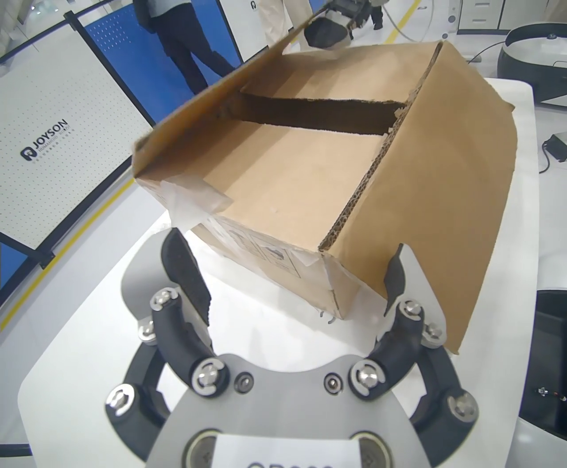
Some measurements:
Q: What's the depth to pixel (225,351)? A rough figure will do.
A: It's about 262 mm away.
Q: Can you tell how far pixel (124,207) is from the camera? A rough figure will do.
A: About 1719 mm.
Q: Quick sanity check: pixel (143,300) more than 100 mm out from the camera? Reply YES or NO.
A: NO.
